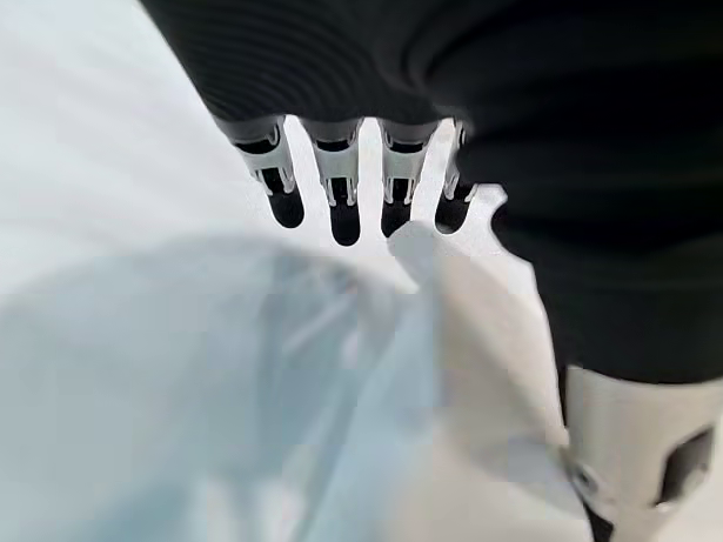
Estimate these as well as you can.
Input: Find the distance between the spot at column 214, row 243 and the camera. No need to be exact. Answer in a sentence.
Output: From where the picture was taken, the spot at column 214, row 243 is about 26cm away.
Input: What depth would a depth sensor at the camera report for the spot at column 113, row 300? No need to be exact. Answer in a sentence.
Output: From the lens, the spot at column 113, row 300 is about 21cm away.
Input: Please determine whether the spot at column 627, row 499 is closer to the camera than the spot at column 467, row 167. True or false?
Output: False.
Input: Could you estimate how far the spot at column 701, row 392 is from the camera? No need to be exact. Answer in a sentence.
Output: In this image, the depth of the spot at column 701, row 392 is roughly 7cm.
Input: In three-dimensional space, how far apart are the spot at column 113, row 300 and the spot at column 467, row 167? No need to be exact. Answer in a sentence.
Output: A straight line from the spot at column 113, row 300 to the spot at column 467, row 167 would be 22cm long.
